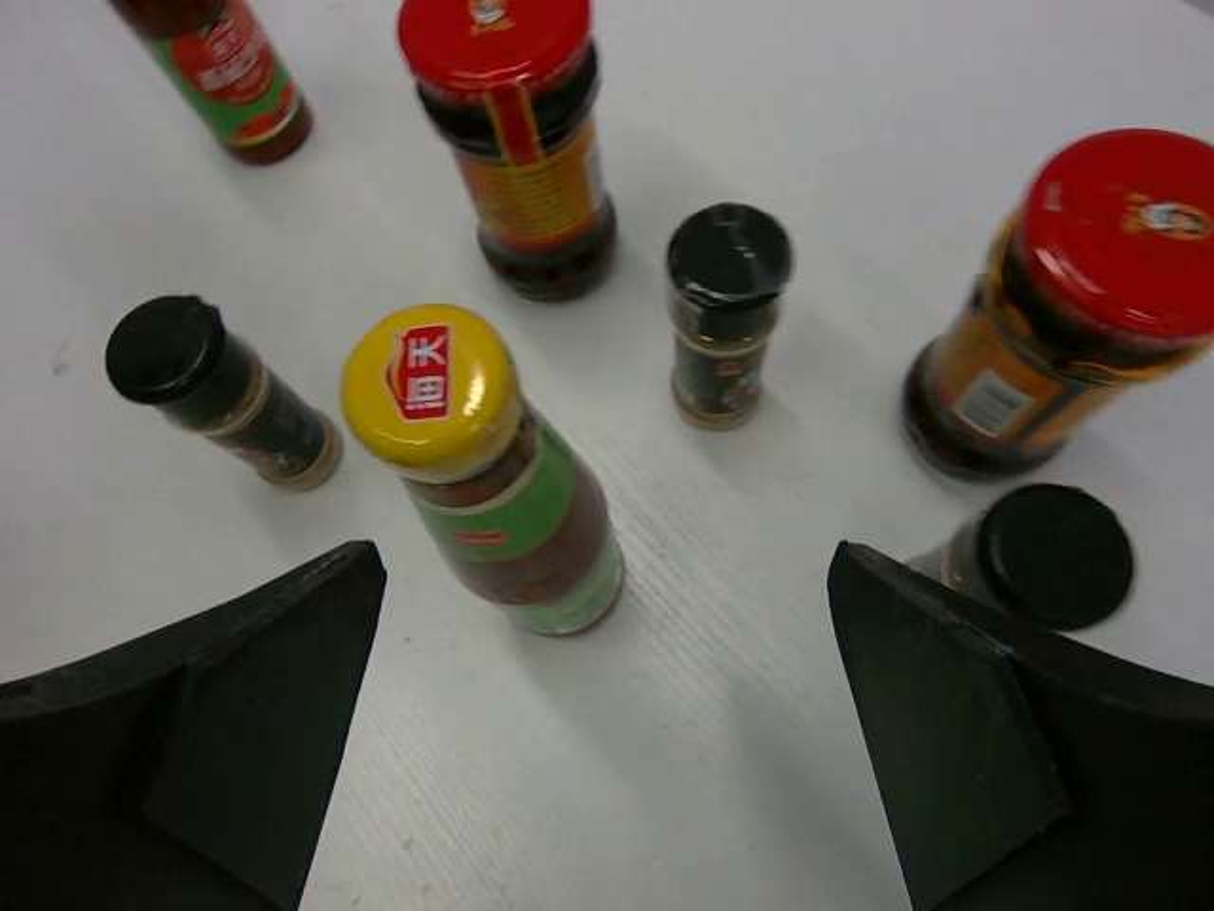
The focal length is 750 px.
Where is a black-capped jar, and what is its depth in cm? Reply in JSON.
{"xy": [731, 251], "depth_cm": 23.7}
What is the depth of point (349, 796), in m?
0.289
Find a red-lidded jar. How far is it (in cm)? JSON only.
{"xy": [1089, 304], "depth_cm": 19.3}
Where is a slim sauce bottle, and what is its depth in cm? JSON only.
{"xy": [213, 48], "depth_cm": 33.7}
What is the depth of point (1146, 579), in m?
0.291
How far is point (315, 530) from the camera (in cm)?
32.8
